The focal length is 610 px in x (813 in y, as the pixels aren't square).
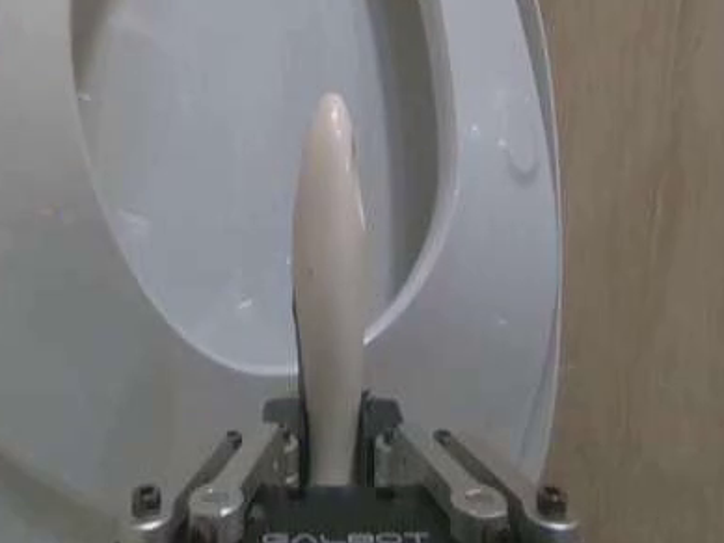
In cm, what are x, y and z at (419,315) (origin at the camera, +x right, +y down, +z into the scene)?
(2.7, 1.6, 30.9)

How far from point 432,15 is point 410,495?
10.22 inches

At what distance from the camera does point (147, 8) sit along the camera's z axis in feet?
0.999

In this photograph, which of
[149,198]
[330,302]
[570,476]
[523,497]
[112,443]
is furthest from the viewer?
[570,476]

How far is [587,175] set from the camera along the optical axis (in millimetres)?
720

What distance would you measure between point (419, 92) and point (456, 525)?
26.1 cm

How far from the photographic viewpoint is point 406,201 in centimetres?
35.7

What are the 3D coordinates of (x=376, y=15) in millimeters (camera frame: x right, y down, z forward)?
(8, -122, 382)

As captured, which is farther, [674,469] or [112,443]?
[674,469]

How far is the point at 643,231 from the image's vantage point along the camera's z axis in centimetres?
65.6

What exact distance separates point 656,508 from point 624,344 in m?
0.121

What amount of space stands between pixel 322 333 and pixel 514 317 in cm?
19.0

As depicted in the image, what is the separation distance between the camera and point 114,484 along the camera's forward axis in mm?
256

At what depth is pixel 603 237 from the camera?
68.9 centimetres

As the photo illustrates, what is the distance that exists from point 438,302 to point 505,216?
60 mm

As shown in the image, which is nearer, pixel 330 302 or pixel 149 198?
pixel 330 302

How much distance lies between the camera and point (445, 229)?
31.9 centimetres

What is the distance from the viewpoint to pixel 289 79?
35.1cm

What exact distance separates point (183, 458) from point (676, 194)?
1.820ft

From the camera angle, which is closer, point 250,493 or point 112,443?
point 250,493

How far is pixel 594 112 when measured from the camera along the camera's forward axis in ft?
2.389

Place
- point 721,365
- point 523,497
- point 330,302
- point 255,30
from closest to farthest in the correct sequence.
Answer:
point 523,497
point 330,302
point 255,30
point 721,365

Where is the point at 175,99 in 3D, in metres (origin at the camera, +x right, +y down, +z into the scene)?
(-0.100, -0.068, 0.310)
